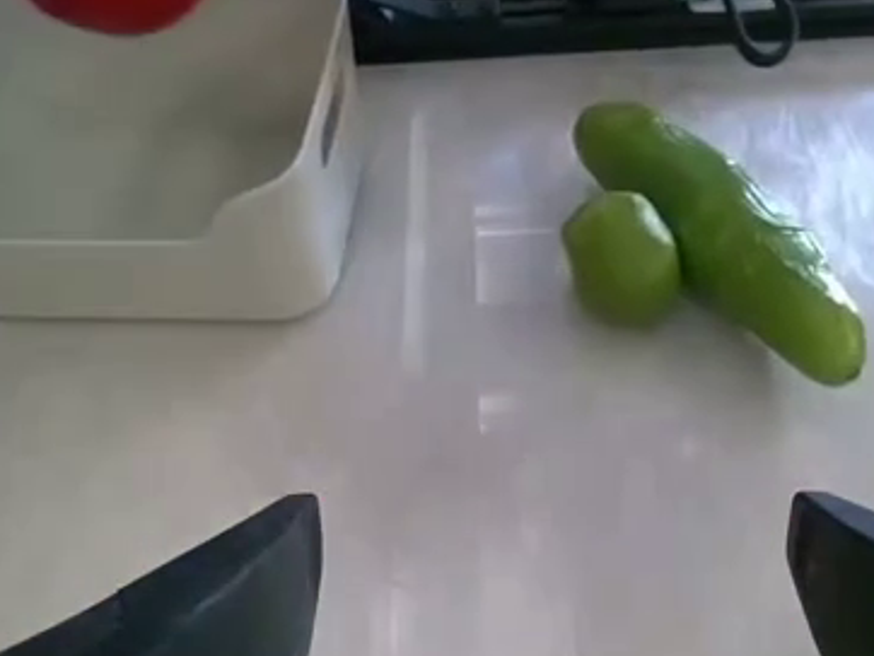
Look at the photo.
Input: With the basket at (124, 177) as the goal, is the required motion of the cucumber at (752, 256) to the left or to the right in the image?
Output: left
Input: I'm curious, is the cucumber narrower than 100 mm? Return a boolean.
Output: true
